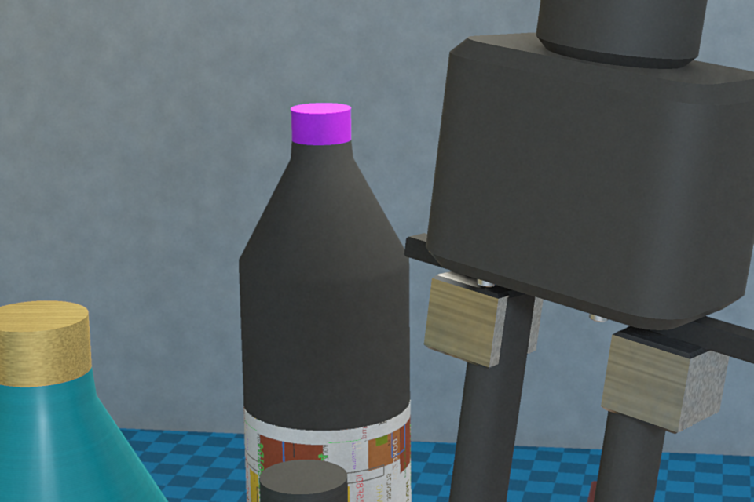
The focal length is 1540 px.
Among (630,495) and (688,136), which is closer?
(688,136)

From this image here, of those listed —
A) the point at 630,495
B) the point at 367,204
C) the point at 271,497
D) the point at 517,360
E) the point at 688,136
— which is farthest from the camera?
the point at 367,204

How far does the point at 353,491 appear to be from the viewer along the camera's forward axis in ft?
2.565

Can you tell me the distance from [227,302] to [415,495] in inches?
24.93

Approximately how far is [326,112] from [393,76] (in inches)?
99.88

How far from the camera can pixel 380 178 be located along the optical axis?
334.0cm

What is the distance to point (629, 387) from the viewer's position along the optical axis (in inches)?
15.35

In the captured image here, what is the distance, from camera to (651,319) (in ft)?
1.213

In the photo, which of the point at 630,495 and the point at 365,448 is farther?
the point at 365,448

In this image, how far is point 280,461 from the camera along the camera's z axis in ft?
2.566

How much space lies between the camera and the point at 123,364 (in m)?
3.540

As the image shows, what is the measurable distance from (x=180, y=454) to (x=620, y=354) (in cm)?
310.3

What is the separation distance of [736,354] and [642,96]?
0.228 feet

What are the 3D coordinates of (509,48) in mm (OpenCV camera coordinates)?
(33, -51, 385)

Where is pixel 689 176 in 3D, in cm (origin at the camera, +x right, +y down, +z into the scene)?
(7.3, -1.8, 36.0)

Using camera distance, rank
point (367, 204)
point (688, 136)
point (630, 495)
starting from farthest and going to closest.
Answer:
point (367, 204) → point (630, 495) → point (688, 136)

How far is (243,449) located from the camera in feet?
11.319

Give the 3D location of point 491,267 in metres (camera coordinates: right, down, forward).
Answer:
(0.029, 0.004, 0.393)

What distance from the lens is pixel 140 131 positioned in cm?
339.3

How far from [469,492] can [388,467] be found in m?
0.365

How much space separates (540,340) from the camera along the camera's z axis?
338.1 centimetres

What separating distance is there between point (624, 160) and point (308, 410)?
42.7 cm
